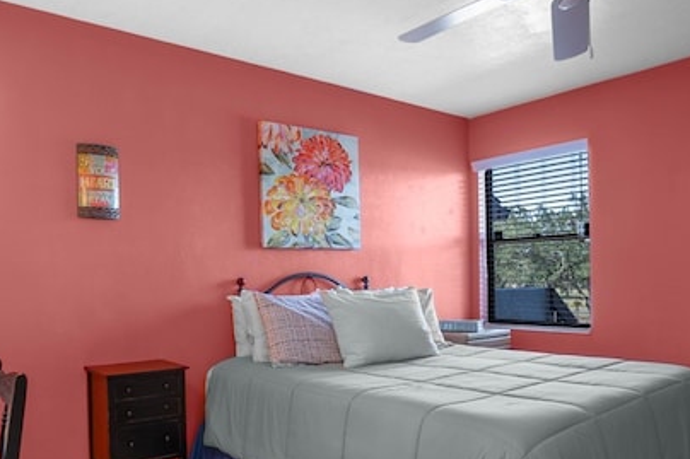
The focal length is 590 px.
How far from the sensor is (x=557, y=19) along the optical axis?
2.24 meters

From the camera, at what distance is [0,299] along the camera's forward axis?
2.69 m

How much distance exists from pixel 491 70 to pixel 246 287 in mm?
2054

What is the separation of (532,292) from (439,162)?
124 cm

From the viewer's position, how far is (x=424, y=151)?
15.2 ft

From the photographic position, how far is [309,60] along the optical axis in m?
3.63

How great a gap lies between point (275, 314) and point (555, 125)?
257 cm

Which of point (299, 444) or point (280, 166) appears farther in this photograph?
point (280, 166)

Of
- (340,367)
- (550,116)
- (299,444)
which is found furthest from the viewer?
(550,116)

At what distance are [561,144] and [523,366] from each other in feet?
6.80

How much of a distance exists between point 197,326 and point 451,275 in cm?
223

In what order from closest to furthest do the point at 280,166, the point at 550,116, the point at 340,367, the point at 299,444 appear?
the point at 299,444 → the point at 340,367 → the point at 280,166 → the point at 550,116

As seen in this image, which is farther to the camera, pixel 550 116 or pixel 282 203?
pixel 550 116

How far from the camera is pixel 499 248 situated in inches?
193

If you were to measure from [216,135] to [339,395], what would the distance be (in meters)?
1.81

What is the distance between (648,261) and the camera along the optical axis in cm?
380

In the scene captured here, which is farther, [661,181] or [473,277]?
[473,277]

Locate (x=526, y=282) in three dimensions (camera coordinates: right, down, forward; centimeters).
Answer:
(143, 42, 464)

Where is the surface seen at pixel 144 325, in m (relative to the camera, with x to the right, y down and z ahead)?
(-1.06, 0.51, 3.11)

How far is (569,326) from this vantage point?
4.30m

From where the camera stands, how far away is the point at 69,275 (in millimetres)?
2890

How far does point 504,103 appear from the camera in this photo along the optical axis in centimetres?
456

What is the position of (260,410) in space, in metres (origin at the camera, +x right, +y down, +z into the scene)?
(-0.39, 0.84, 2.70)
